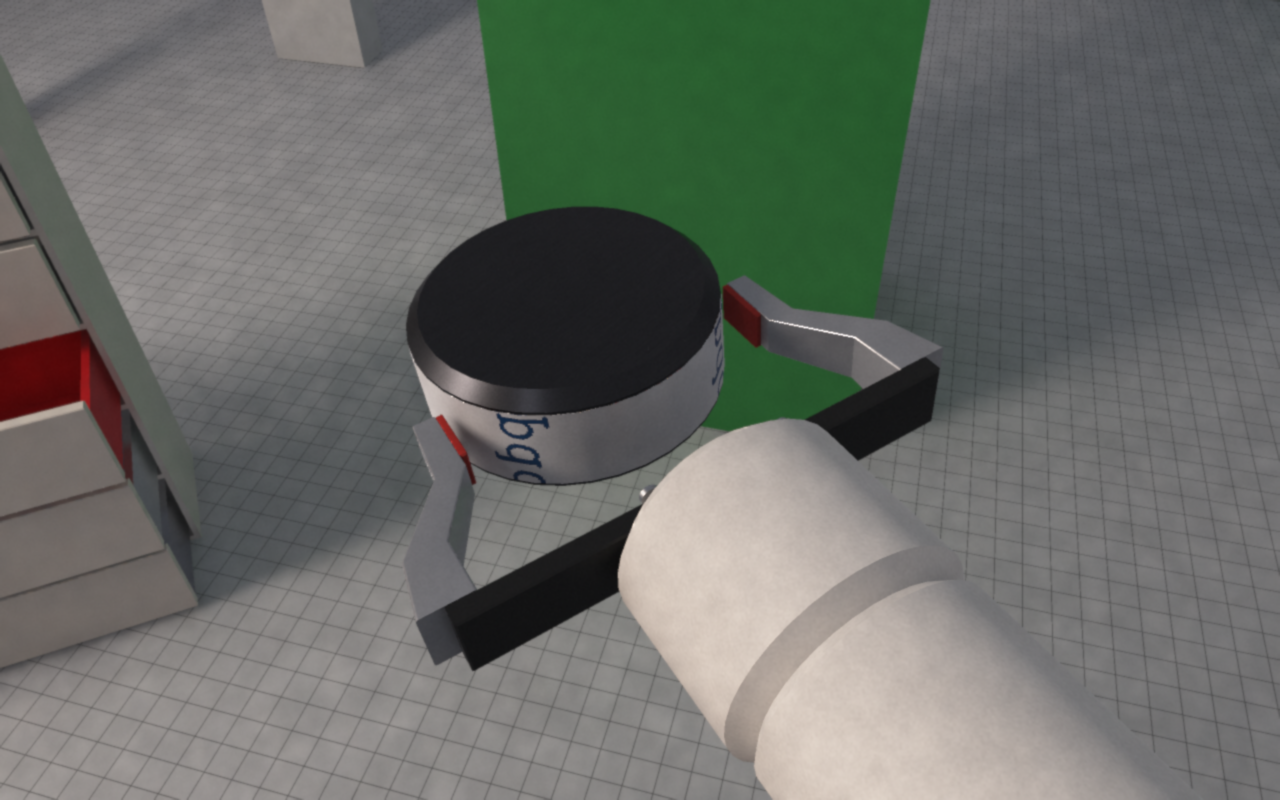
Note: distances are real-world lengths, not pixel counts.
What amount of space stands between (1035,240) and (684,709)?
1022 mm

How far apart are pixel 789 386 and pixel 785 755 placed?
42.20 inches

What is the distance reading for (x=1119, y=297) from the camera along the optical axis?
1507mm

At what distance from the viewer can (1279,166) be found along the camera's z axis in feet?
5.805

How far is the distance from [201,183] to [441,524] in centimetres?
180.1

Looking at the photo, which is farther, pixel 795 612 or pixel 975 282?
pixel 975 282

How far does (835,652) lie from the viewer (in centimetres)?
17.2

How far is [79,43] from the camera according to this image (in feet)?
7.423

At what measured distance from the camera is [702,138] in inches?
40.68

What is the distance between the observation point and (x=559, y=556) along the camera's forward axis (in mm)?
213

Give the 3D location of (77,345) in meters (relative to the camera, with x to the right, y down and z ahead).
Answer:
(-0.580, -0.056, 1.026)

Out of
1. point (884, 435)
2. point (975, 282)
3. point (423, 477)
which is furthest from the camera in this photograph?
point (975, 282)

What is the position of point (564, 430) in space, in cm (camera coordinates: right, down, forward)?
(-1.8, 0.7, 24.2)

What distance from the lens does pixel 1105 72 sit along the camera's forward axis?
80.65 inches

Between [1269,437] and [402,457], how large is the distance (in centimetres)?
112.5

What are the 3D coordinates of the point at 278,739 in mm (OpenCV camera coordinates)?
(-368, 345, 1013)

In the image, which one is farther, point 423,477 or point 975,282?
point 975,282

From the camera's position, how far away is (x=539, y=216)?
0.290 meters

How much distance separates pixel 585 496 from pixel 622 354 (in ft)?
3.306

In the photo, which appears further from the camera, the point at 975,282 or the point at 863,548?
the point at 975,282

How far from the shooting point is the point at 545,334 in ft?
0.827

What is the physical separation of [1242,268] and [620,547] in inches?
65.14

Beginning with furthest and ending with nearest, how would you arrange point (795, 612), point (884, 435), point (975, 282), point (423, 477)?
1. point (975, 282)
2. point (423, 477)
3. point (884, 435)
4. point (795, 612)
